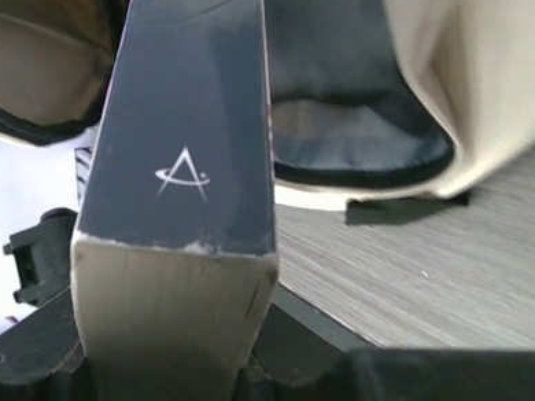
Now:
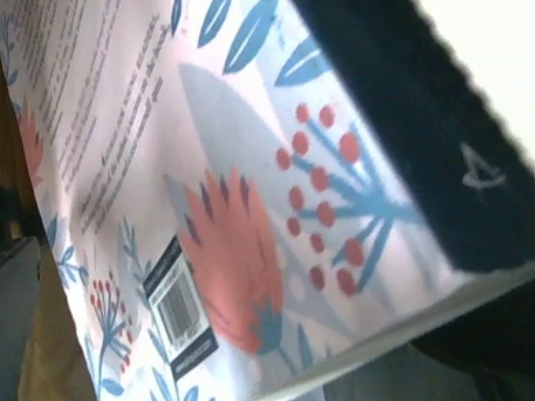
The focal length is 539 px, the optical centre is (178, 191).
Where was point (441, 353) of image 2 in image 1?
on the gripper
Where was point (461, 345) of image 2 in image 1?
on the gripper
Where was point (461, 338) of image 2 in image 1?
on the gripper
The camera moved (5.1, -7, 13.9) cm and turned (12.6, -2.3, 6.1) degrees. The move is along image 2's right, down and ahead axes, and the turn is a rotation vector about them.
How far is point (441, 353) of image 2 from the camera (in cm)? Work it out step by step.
Match in image 1: it moves with the camera, so can't triangulate
Depth ≈ 7.6 cm
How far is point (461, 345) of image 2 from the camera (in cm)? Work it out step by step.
Match in image 1: it moves with the camera, so can't triangulate
Depth ≈ 7.9 cm
